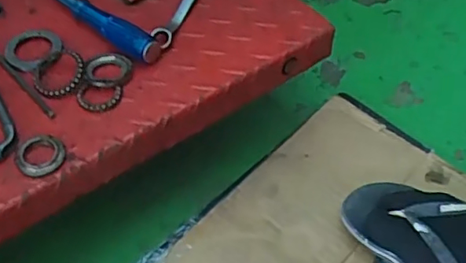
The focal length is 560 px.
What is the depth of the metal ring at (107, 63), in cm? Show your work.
Edge pixels: (85, 71), (132, 71)
True size: about 4.4 cm
Size in pixels = 132 - 85 = 47 px
Distance = focal length * true size / size in pixels = 560 * 4.4 / 47 = 52.4 cm
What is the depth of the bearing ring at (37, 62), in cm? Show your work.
Edge pixels: (9, 64), (54, 33)
True size: about 5.3 cm
Size in pixels = sqrt((54 - 9)^2 + (64 - 33)^2) = 55 px
Distance = focal length * true size / size in pixels = 560 * 5.3 / 55 = 54.0 cm
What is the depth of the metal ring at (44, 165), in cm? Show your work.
Edge pixels: (15, 156), (66, 156)
True size: about 4.2 cm
Size in pixels = 66 - 15 = 51 px
Distance = focal length * true size / size in pixels = 560 * 4.2 / 51 = 46.1 cm
